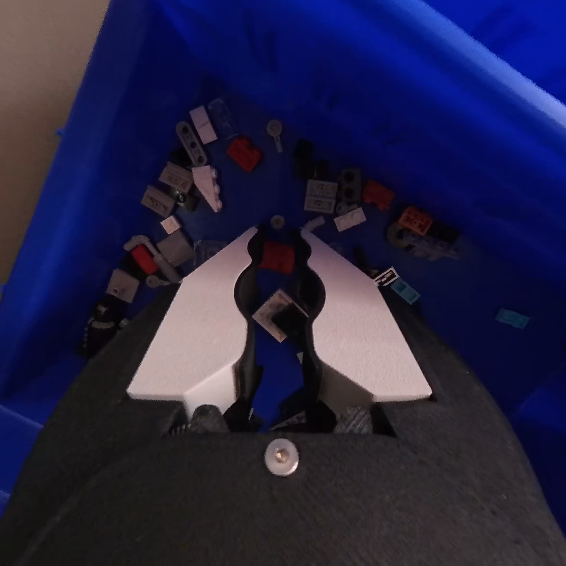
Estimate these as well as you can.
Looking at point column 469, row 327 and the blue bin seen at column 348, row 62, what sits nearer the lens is the blue bin seen at column 348, row 62.
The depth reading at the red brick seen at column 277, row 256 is 16 centimeters.
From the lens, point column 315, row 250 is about 11 centimeters away.
